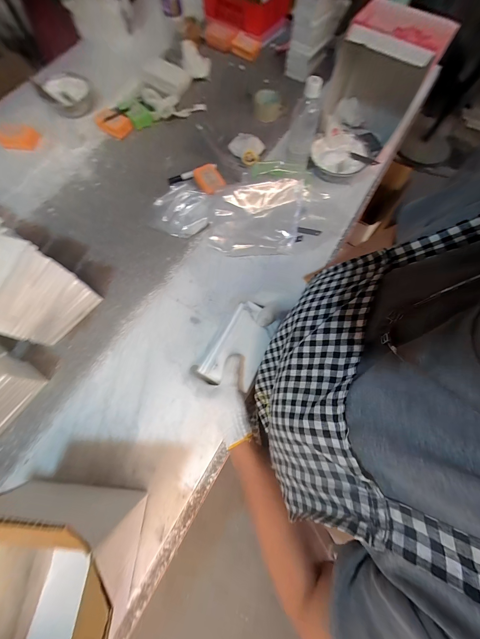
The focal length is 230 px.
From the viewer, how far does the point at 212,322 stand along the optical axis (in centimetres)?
54.5

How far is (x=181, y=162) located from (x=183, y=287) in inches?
16.89

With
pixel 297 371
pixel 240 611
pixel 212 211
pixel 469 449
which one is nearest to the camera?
pixel 469 449

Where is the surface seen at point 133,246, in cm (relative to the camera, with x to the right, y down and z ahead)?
(-28.4, -19.4, 61.4)

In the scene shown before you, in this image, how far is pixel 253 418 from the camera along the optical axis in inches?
17.44

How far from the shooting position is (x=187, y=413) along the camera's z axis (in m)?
0.480

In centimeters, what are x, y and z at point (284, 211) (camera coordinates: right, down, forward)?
(11.6, -28.2, 59.9)

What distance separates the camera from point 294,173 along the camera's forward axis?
64.1cm

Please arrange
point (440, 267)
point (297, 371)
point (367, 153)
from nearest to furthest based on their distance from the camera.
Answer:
point (440, 267) → point (297, 371) → point (367, 153)

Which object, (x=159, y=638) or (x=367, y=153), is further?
(x=159, y=638)

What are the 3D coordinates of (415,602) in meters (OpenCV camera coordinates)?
(0.101, 0.163, 0.133)

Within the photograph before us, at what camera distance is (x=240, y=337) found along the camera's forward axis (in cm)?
41.9

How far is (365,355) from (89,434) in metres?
0.531

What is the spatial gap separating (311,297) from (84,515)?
50.2 centimetres

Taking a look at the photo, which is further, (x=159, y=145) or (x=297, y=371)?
(x=159, y=145)

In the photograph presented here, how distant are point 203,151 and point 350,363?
784 millimetres

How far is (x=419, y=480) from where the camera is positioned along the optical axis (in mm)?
138

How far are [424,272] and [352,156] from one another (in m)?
0.635

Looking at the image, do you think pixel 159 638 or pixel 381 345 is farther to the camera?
pixel 159 638

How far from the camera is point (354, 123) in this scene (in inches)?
26.94

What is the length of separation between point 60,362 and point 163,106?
2.713 feet

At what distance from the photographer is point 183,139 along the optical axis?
0.705 metres

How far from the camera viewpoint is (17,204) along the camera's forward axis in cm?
67.7
